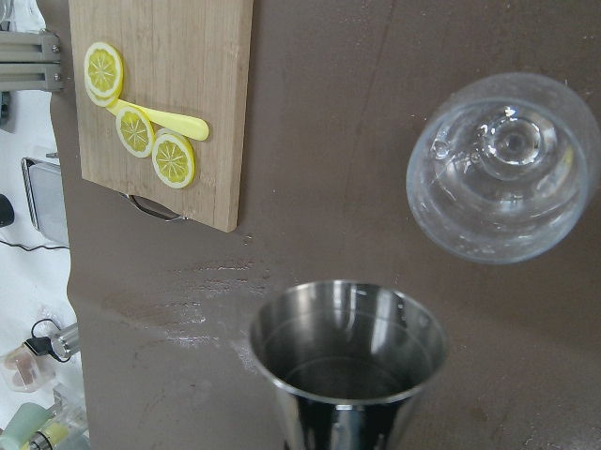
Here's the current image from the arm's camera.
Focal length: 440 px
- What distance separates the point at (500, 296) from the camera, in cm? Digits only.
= 36.7
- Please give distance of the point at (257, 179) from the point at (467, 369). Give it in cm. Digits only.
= 27.3
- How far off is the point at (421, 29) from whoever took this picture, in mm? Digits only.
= 333
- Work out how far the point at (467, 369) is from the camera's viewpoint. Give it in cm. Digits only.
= 40.2
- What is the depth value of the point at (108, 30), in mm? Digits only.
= 466
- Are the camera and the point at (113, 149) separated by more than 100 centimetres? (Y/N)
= N
